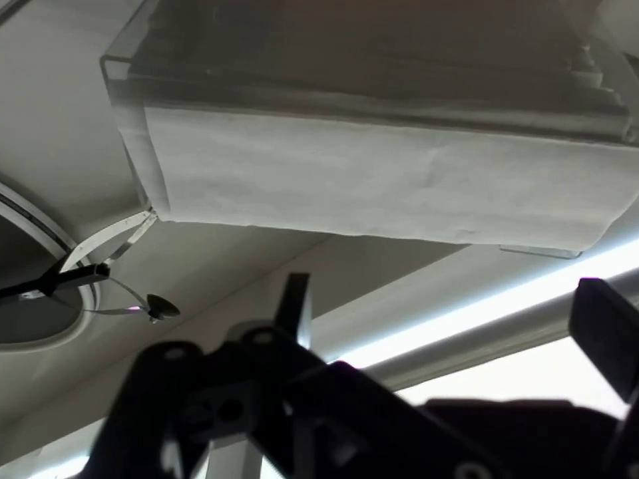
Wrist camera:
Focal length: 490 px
Input: does the spot at pixel (14, 424) exceed 70 cm in distance from the camera
(Y/N)
Output: Y
Input: does the spot at pixel (119, 83) exceed 42 cm in distance from the camera
(Y/N)
Output: N
Input: does the spot at pixel (397, 398) exceed 20 cm in distance from the camera
(Y/N)
Output: N
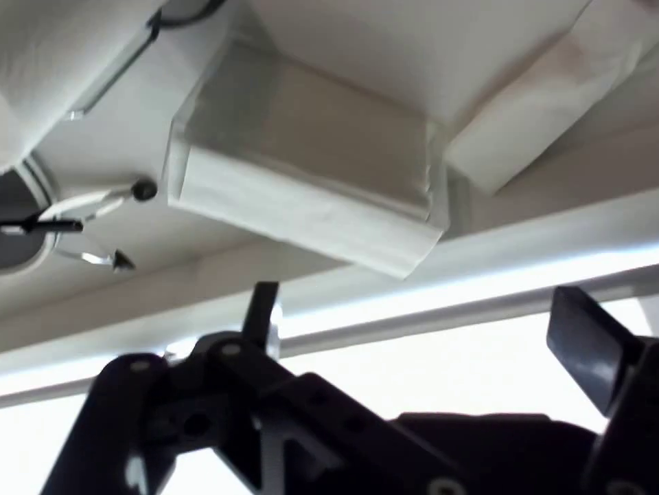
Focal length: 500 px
Input: does the spot at pixel (643, 227) exceed 75 cm in distance from the camera
(Y/N)
Output: N
Input: does the white rectangular box at (316, 130) exceed 70 cm in distance from the camera
(Y/N)
Output: N
Input: does the spot at pixel (9, 434) exceed 80 cm in distance from the camera
(Y/N)
Output: Y
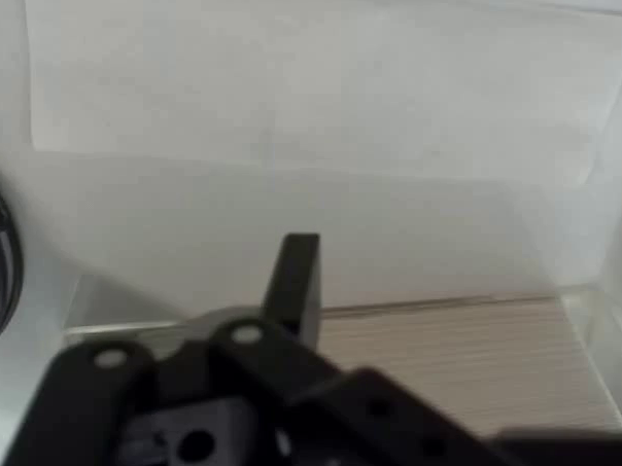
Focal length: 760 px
Input: does the folded white paper sheet at (321, 72) exceed 44 cm in distance from the camera
(Y/N)
Output: N
Input: does the spot at pixel (467, 92) exceed 50 cm in distance from the camera
(Y/N)
Output: N
Input: does the spot at pixel (296, 382) exceed 20 cm in distance from the camera
(Y/N)
Output: N
